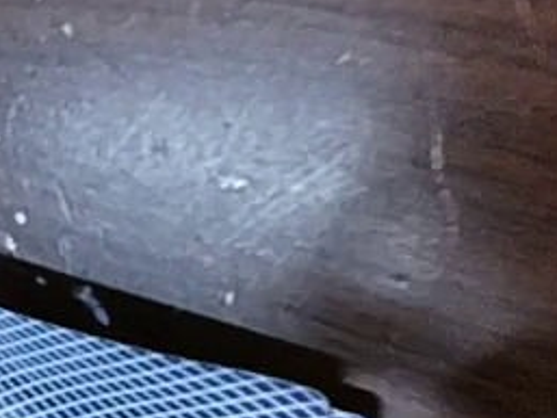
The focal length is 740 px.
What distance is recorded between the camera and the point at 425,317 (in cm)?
10.5

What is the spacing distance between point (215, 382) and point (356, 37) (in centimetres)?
6.3

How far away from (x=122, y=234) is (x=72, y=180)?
1.3 centimetres

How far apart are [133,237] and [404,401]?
0.05m

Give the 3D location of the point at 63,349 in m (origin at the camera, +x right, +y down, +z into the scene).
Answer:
(-0.041, 0.027, 0.137)

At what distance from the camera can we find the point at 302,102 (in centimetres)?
10.1

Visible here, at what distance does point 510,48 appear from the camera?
87 millimetres

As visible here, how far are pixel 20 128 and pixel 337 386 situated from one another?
0.231ft

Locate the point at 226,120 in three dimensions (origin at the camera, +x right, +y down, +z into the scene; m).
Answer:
(-0.007, -0.013, 0.107)

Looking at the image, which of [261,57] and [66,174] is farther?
[66,174]

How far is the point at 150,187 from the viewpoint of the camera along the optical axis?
117mm

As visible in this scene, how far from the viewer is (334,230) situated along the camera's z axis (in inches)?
4.20

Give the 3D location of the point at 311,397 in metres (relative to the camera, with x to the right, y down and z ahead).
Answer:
(0.006, 0.030, 0.117)

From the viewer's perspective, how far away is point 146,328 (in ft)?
0.42

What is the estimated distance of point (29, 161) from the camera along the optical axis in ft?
0.41

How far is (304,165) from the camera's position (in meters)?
0.10

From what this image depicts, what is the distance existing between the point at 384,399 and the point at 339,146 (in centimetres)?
4.1

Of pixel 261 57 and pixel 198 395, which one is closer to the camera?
pixel 261 57

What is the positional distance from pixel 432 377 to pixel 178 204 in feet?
0.16

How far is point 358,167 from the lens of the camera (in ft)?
0.33
